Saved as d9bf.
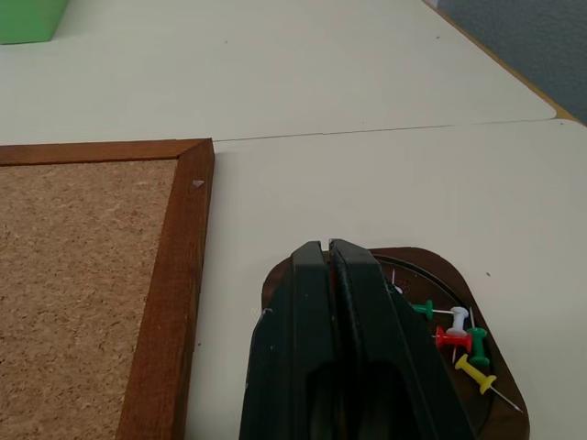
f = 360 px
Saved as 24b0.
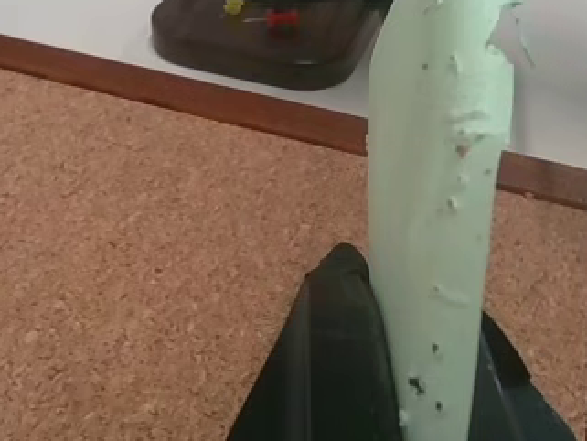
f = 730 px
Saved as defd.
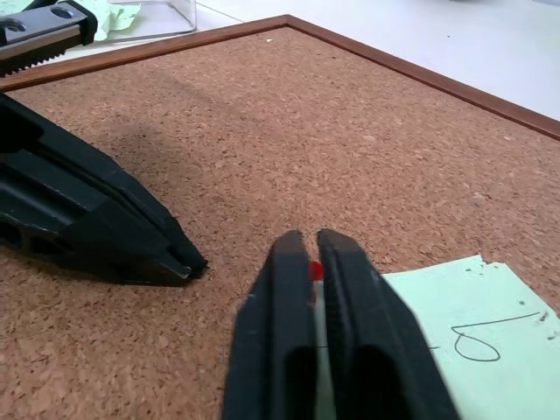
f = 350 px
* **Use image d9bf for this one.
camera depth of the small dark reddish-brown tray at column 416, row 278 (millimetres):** 160
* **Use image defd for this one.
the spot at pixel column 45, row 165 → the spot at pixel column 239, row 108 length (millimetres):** 108
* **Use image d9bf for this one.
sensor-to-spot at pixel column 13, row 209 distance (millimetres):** 188
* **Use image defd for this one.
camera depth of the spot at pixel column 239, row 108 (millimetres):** 178
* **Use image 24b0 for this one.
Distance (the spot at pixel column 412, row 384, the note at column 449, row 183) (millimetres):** 18
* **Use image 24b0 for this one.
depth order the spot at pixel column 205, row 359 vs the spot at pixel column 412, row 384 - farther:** spot at pixel column 205, row 359
